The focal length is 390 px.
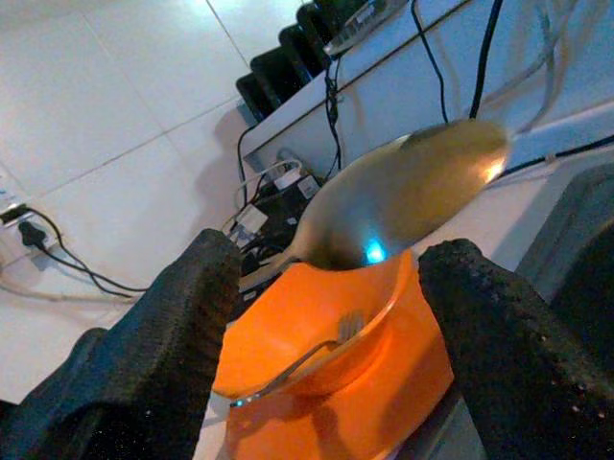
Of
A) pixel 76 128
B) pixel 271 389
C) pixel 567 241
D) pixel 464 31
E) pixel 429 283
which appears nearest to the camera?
pixel 429 283

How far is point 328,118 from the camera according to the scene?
2.023ft

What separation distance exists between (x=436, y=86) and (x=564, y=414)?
46.9 cm

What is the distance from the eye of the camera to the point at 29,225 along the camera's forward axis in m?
0.610

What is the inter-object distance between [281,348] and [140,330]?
316 mm

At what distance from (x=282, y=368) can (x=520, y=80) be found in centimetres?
37.9

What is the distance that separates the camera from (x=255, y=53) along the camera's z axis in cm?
92.9

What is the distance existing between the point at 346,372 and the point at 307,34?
0.566m

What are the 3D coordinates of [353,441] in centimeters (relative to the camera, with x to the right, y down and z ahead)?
(2.8, 13.2, 23.0)

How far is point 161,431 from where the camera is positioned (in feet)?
0.198

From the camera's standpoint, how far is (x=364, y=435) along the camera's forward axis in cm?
23.0

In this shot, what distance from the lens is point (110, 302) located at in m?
0.708

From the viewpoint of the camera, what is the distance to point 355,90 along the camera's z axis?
56.0 centimetres

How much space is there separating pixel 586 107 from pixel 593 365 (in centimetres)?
42.6

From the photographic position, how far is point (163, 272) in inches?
3.16

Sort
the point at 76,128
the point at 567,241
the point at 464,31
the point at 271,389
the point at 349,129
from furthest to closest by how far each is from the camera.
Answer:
the point at 76,128, the point at 349,129, the point at 464,31, the point at 567,241, the point at 271,389

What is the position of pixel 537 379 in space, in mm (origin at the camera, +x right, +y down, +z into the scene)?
(38, 25, 62)

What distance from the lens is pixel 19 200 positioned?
2.131 feet

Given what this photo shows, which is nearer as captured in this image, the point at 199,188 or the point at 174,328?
the point at 174,328

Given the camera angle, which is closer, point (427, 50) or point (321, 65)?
point (427, 50)

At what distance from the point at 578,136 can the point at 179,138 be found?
2.303ft

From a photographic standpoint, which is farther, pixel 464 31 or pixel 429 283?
pixel 464 31

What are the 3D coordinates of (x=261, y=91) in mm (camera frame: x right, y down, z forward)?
(-97, -280, 806)
